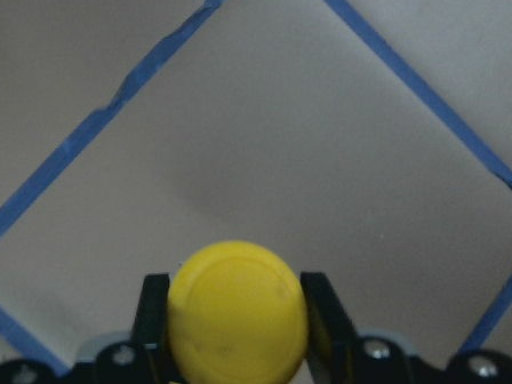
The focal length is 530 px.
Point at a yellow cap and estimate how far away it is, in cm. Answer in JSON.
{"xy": [239, 326], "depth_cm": 13.6}
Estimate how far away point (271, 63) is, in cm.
28.3
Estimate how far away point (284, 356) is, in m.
0.134
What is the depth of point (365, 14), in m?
0.298
